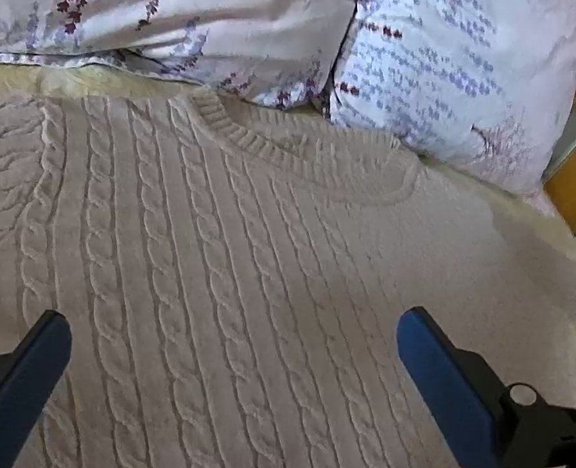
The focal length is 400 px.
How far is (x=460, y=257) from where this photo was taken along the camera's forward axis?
31.6cm

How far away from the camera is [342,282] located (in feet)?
0.767

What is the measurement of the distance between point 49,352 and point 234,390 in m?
0.090

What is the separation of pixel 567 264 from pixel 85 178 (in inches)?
24.01

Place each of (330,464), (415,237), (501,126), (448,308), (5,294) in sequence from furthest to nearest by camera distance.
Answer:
(501,126) > (415,237) > (448,308) > (330,464) > (5,294)

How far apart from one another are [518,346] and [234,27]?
1.130 ft

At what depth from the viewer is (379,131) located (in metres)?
0.354

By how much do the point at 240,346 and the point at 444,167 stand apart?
0.352 metres

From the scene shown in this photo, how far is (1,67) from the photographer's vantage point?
8.38 inches

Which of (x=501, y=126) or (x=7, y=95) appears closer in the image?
(x=7, y=95)

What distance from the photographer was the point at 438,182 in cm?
37.8

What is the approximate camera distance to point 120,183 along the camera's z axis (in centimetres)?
19.8

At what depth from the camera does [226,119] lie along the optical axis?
0.274 metres

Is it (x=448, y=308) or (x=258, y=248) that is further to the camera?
(x=448, y=308)

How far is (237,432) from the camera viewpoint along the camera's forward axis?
0.148m

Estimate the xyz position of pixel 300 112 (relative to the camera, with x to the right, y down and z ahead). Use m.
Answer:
(0.013, -0.110, 0.349)

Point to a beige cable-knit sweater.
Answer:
(212, 274)

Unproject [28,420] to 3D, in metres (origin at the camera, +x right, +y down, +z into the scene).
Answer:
(-0.058, 0.046, 0.070)
